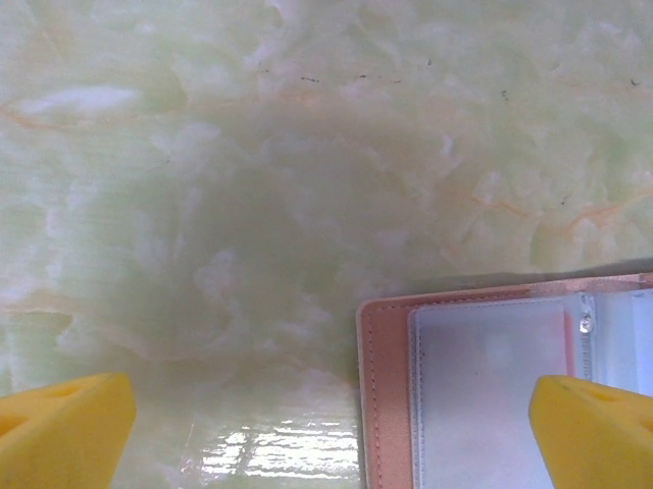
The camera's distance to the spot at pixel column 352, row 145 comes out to 12.7 centimetres.
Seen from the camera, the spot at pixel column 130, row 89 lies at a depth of 11.5 centimetres.
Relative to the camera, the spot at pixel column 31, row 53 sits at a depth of 11.1 centimetres.
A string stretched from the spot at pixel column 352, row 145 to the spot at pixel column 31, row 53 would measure 9.5 centimetres.
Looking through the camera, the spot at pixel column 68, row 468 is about 7.3 centimetres away.
